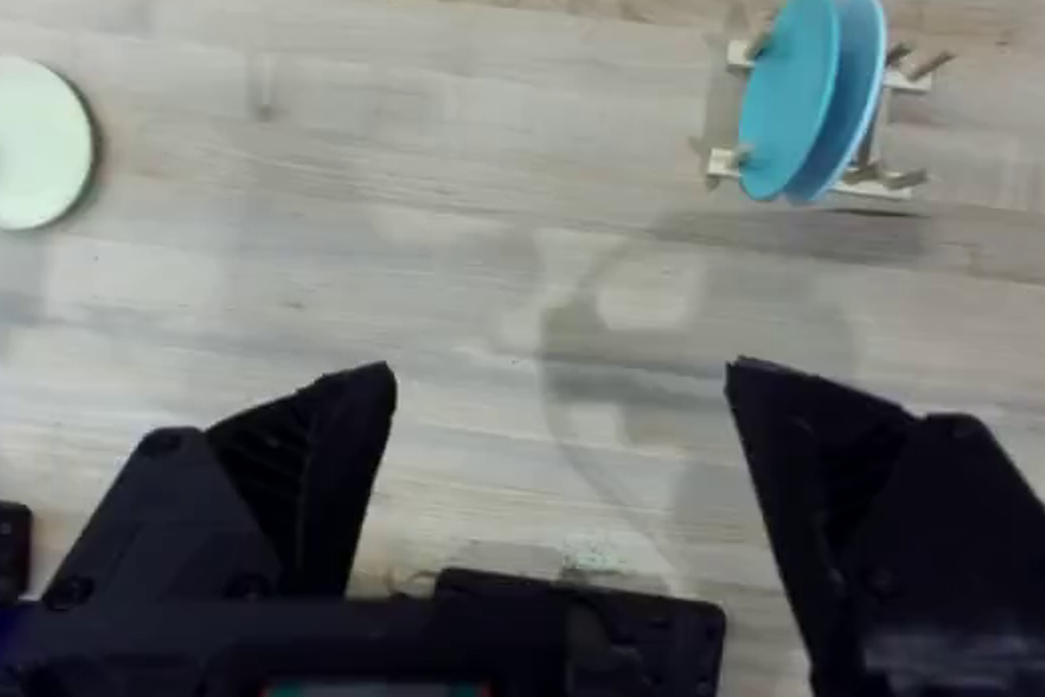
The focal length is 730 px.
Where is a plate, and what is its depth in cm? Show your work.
Position in the image: (11, 141)
Edges: (13, 57), (13, 229)
Span in pixels = 229 - 57 = 172 px
Real span ≈ 11.6 cm
Depth = focal length * real span / span in pixels = 730 * 11.6 / 172 = 49.2 cm
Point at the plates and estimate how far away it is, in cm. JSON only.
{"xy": [809, 93], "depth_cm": 37.7}
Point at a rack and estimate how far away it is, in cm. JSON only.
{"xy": [889, 177], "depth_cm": 46.2}
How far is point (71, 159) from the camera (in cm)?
49.7
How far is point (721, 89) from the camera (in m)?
0.47
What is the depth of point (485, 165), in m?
0.49
